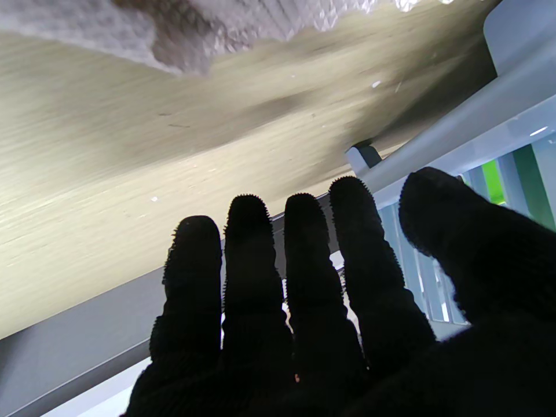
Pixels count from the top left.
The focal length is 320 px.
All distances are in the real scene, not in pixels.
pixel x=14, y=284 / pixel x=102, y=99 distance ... 23 cm.
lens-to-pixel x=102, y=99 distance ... 11 cm.
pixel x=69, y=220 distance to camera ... 19 cm.
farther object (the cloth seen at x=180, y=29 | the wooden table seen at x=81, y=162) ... The wooden table.
